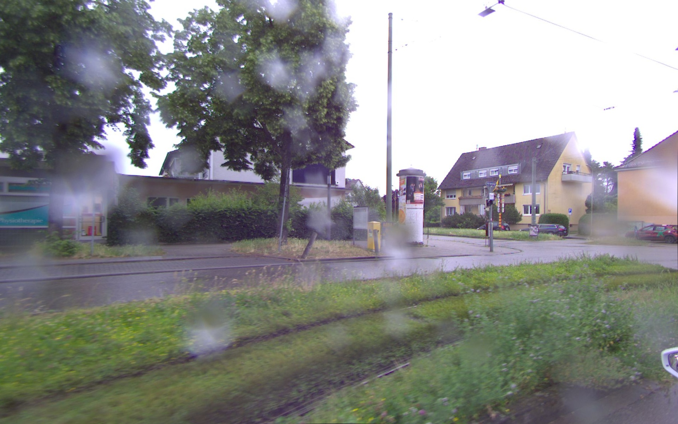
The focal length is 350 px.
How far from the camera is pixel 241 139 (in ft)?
48.4

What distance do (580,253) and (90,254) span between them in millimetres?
16393

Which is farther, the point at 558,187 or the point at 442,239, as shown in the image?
the point at 558,187

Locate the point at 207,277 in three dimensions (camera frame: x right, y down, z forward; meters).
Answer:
(-6.92, 3.12, 17.96)

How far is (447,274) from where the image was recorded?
7924mm

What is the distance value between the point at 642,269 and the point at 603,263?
0.97 metres

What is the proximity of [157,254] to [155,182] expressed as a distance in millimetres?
11322

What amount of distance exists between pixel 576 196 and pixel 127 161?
54.6m

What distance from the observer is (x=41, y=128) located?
9.97 m

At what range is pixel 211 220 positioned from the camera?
18116mm

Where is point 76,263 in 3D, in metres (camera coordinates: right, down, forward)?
(-7.58, 1.35, 9.96)

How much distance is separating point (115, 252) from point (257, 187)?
10235mm

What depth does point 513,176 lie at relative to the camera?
160 feet

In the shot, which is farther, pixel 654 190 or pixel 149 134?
pixel 654 190

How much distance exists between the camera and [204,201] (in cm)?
1968

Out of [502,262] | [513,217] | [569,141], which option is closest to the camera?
[502,262]

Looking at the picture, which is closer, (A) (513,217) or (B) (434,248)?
(B) (434,248)

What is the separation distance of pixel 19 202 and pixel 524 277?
2001 cm

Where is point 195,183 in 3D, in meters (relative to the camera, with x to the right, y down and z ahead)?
(-9.54, -1.92, 22.63)

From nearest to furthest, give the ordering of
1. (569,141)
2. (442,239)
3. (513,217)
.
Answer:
(442,239)
(513,217)
(569,141)

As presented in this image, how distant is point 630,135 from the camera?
64294mm

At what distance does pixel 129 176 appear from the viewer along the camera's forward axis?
20.8m

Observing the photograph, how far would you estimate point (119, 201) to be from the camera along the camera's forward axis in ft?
52.7
